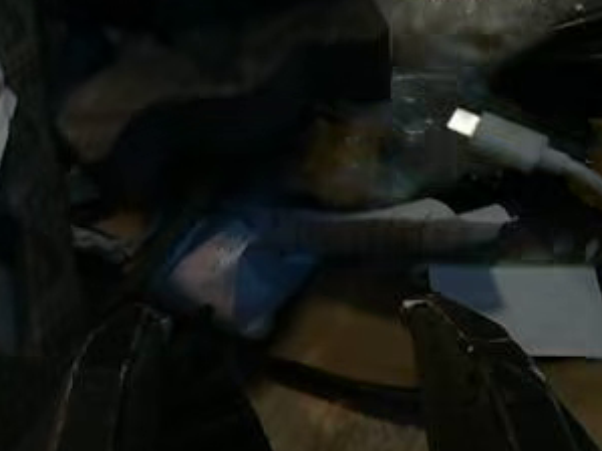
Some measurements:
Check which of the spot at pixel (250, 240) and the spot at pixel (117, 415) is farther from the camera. The spot at pixel (250, 240).
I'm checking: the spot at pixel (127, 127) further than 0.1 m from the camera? Yes.
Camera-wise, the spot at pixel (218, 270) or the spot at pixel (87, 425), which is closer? The spot at pixel (87, 425).
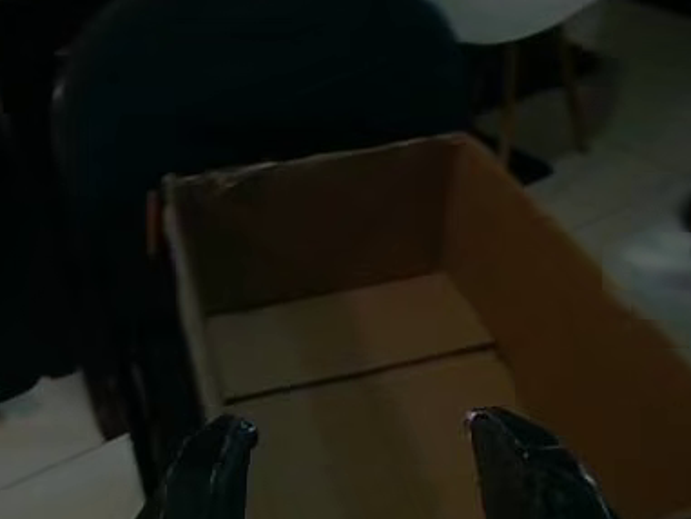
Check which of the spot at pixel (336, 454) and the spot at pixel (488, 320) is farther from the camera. The spot at pixel (488, 320).
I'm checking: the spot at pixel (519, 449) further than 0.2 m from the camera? No.
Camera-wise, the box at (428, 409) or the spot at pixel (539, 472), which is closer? The spot at pixel (539, 472).
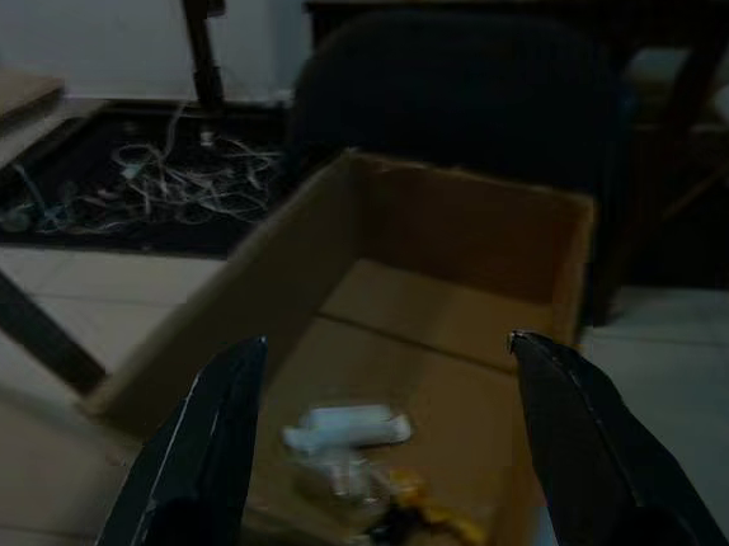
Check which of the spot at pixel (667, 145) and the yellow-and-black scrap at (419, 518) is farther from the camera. The spot at pixel (667, 145).
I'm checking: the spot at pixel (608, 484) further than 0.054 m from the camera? Yes.
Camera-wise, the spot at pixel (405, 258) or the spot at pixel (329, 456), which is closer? The spot at pixel (329, 456).
